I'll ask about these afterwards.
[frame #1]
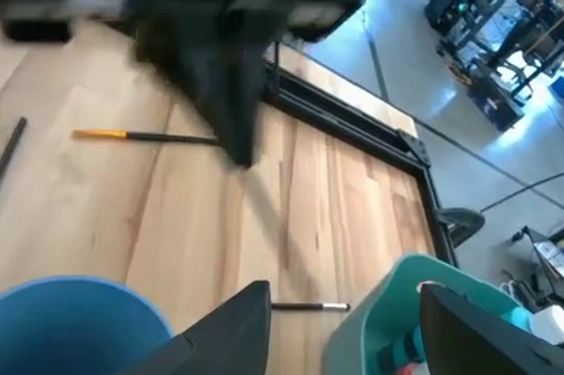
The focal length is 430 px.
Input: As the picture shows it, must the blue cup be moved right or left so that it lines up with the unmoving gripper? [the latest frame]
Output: right
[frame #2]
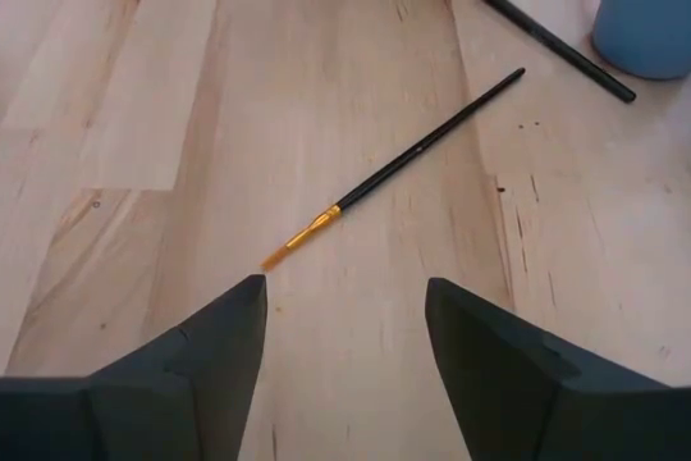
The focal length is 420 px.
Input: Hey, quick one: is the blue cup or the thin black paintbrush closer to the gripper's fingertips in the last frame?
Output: thin black paintbrush
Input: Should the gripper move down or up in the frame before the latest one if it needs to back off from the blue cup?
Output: up
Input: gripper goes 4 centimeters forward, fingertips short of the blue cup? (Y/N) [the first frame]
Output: Y
